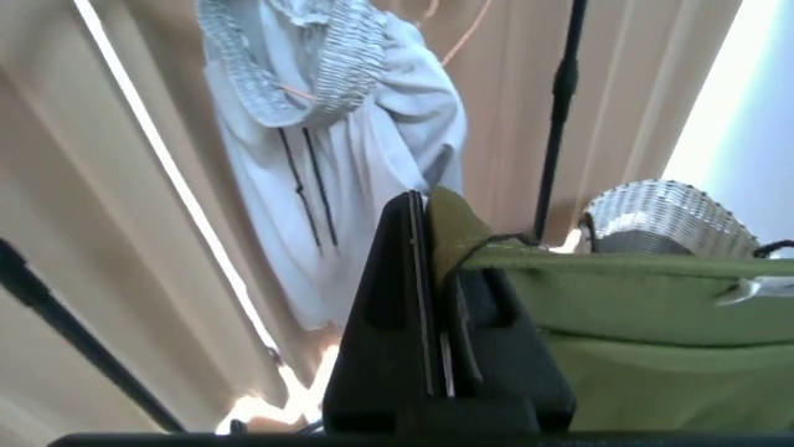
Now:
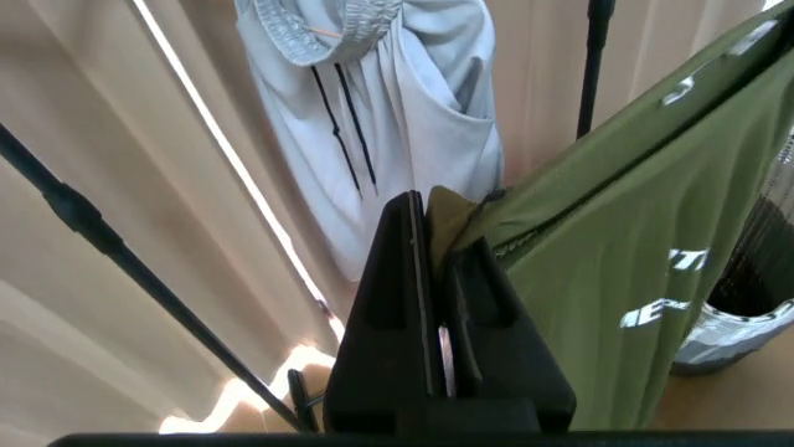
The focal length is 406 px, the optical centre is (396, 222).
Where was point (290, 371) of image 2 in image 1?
[234, 422]
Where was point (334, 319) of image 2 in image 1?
[285, 367]
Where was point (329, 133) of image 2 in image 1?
[292, 190]
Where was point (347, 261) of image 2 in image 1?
[304, 312]
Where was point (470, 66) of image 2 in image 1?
[440, 152]
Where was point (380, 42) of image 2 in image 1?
[350, 114]
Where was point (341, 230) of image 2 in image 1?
[299, 280]
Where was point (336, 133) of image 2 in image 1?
[299, 191]
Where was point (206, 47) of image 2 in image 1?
[169, 90]
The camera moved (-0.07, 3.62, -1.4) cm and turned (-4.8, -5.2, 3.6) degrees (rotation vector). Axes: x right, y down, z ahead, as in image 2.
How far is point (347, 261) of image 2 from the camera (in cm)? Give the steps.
In image 1: (304, 312)
Lens distortion: small
With the camera's turn undone = (304, 312) rotated by (4.8, 5.2, -3.6) degrees = (348, 280)
Parallax in y = 280 - 261 = 19 px
Pixels from centre = 280 - 222 = 58 px
Depth = (focal length × move down - pixels from centre × move ahead) / parallax = (406 × 3.62 - 58 × (-1.4)) / 19 = (1469.72 - (-81.2)) / 19 = 1550.92 / 19 = 81.6 cm
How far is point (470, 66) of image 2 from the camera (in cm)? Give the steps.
In image 1: (440, 152)
Lens distortion: small
With the camera's turn undone = (440, 152) rotated by (4.8, 5.2, -3.6) degrees = (473, 111)
Parallax in y = 111 - 66 = 45 px
Pixels from centre = 111 - 222 = -111 px
Depth = (focal length × move down - pixels from centre × move ahead) / parallax = (406 × 3.62 - (-111) × (-1.4)) / 45 = (1469.72 - 155.4) / 45 = 1314.32 / 45 = 29.2 cm
